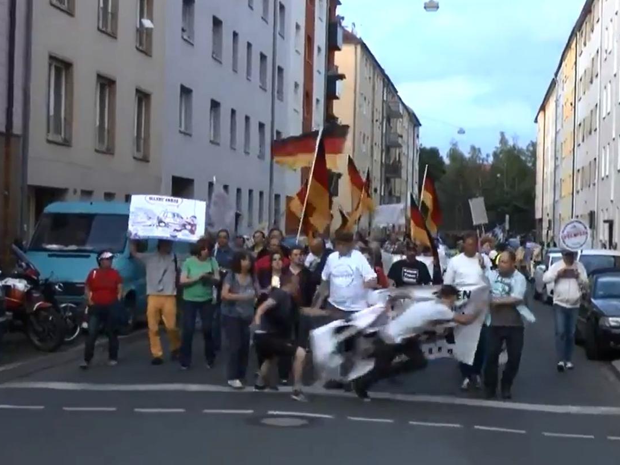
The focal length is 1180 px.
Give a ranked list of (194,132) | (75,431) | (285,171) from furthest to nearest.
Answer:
(285,171)
(194,132)
(75,431)

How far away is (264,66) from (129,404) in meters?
36.7

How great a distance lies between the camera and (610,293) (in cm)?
1914

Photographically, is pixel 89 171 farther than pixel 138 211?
Yes

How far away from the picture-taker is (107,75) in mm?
28615

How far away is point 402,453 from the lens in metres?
9.55

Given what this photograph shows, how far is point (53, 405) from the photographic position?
11825 millimetres

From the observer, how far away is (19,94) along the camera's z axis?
23.7 meters

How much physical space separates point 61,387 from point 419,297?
13.6 ft

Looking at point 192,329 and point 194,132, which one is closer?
point 192,329

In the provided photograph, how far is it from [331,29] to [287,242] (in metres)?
39.3

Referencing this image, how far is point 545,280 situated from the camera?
16.6 metres

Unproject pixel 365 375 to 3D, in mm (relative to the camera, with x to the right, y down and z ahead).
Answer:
(602, 1552, 12777)

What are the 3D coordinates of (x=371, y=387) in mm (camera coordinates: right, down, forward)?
(731, 1835, 13938)

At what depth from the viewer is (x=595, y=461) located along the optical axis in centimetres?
963

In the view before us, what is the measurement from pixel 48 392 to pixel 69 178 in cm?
1420

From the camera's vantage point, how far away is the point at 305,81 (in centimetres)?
5668

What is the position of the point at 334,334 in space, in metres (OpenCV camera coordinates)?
(0.26, 1.11, 12.76)

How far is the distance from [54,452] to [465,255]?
6.20 m

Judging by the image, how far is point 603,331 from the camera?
17.6m

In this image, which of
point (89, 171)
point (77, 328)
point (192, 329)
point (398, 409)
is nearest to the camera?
point (398, 409)

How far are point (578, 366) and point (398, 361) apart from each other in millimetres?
5456

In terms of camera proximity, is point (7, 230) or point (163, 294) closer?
point (163, 294)
